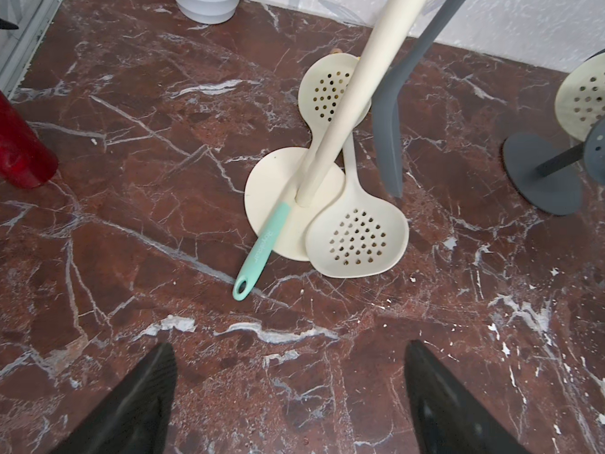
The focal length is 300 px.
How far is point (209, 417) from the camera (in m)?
0.266
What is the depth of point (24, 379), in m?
0.250
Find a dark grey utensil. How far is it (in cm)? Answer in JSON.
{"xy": [385, 99], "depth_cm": 21.2}
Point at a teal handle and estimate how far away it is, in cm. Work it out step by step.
Pixel: (256, 260)
Edge pixels: (236, 299), (286, 203)
Size in pixels = √((286 - 236)² + (299 - 203)²) = 108 px
Actual size ≈ 10.9 cm
Distance = focal length · actual size / size in pixels = 300 · 10.9 / 108 = 30.3 cm
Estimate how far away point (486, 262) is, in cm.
39.4
